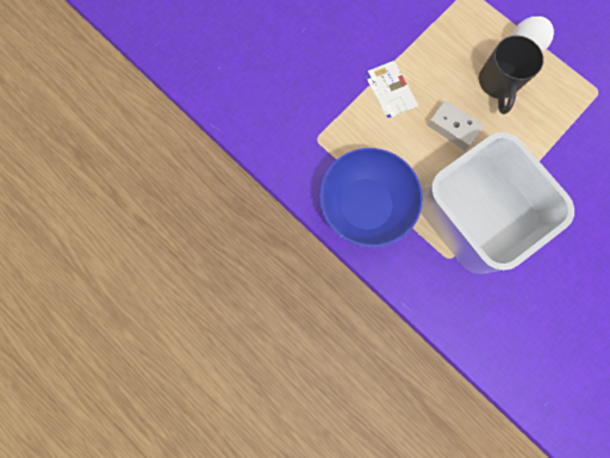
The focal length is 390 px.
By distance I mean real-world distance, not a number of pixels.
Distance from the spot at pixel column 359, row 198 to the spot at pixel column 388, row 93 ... 0.18 m
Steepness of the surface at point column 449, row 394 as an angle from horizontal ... 0°
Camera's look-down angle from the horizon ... 79°
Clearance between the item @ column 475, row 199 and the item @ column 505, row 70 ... 0.05 m
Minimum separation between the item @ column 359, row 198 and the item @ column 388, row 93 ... 0.08 m
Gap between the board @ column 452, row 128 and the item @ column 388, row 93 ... 0.03 m
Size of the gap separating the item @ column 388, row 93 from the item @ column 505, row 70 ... 0.11 m
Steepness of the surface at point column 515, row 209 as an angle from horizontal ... 0°
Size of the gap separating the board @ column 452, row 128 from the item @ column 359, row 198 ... 0.09 m
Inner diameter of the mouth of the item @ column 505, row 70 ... 0.07 m
